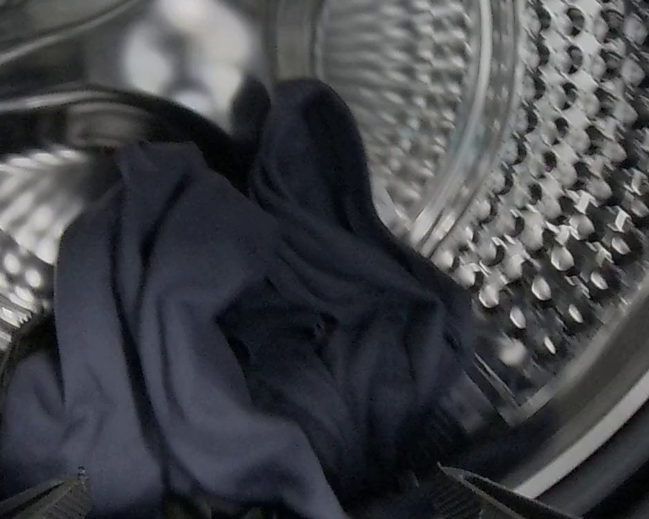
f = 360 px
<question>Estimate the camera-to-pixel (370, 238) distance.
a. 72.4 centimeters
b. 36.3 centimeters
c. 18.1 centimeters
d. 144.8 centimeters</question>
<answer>c.</answer>
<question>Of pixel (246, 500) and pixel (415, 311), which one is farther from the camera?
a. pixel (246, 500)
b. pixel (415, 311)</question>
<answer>b.</answer>
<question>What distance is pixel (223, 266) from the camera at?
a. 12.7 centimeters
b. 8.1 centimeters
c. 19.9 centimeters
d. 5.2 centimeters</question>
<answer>a.</answer>
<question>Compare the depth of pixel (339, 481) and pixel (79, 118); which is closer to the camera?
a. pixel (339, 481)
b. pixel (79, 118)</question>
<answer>a.</answer>
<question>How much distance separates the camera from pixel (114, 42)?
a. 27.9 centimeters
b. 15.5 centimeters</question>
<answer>b.</answer>
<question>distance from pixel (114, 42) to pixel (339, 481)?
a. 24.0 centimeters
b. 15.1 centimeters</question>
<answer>a.</answer>
